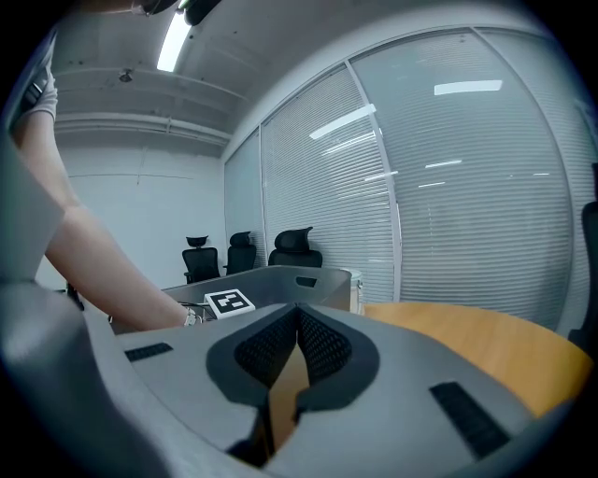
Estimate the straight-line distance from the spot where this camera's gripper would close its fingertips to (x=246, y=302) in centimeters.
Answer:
14.9

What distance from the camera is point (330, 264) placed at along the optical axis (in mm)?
887

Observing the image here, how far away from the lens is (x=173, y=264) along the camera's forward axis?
1577mm

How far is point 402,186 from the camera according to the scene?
0.582m

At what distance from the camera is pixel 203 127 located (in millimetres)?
1476

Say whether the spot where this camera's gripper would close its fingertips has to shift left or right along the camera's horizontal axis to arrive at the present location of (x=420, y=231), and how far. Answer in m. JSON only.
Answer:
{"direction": "right", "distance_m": 0.572}

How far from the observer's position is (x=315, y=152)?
2.953 ft

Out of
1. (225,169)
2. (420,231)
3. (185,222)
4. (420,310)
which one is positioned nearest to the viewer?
(420,310)

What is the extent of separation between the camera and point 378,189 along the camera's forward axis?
2.171 feet

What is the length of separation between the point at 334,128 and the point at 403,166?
1.671 feet

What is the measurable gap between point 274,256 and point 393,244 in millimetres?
789

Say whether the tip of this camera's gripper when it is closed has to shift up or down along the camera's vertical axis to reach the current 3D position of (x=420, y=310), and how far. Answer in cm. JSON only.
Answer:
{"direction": "down", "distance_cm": 22.4}

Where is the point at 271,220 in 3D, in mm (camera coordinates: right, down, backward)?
(-259, -138, -1254)

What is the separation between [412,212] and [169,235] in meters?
2.583

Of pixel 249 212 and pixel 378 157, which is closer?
pixel 378 157

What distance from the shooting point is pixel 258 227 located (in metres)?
1.393

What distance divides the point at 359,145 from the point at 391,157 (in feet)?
0.664

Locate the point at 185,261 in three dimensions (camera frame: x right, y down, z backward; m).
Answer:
(-1.539, 0.349, -1.573)

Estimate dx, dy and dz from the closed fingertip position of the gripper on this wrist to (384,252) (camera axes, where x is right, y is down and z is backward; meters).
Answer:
(0.444, 0.033, -0.559)

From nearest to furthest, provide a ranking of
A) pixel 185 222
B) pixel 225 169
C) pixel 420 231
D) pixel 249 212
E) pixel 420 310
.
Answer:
pixel 420 310, pixel 420 231, pixel 249 212, pixel 185 222, pixel 225 169

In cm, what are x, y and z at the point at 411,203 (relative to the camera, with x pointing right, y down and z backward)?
(53.1, -15.7, -56.1)

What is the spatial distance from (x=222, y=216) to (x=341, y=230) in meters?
1.972

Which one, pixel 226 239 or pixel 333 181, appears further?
pixel 226 239

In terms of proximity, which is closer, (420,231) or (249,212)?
(420,231)

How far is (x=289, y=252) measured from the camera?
3.076ft

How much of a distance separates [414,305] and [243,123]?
2.467m

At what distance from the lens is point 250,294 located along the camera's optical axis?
343 millimetres
